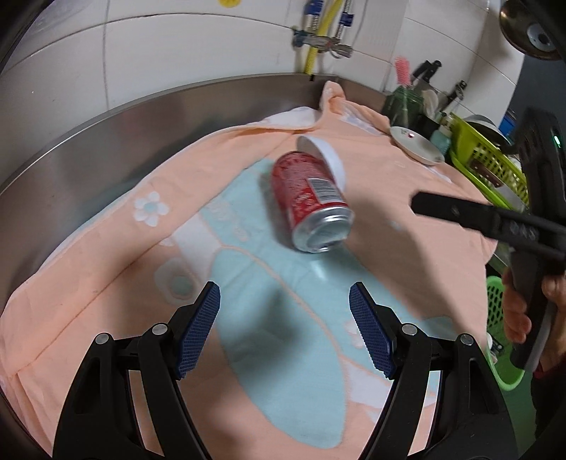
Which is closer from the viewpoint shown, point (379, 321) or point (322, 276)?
point (379, 321)

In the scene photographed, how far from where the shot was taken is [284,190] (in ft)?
0.711

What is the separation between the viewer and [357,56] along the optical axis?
0.485m

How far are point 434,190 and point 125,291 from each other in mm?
541

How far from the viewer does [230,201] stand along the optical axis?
0.255m

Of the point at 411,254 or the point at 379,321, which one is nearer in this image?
the point at 379,321

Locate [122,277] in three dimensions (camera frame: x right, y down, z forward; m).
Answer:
(-0.153, 0.046, 0.161)

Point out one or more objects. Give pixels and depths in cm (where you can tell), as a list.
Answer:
- red can (311, 200): 18.9 cm
- white saucer (417, 145): 53.9 cm
- steel counter (106, 142): 15.6 cm
- white cap (327, 156): 20.8 cm
- green dish rack (485, 159)
- towel (106, 255): 15.4 cm

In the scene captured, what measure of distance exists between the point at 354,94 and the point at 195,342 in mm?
720

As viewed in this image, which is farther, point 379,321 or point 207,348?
point 207,348

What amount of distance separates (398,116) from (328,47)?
1.253ft

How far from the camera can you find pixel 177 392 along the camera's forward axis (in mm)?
46

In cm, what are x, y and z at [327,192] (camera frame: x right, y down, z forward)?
(3.9, -3.3, 19.4)

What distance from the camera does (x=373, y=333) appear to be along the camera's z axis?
0.081m

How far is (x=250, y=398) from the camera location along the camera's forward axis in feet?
0.407

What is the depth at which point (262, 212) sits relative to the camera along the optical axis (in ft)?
0.830

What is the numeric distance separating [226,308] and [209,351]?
41mm

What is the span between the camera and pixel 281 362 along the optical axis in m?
0.148
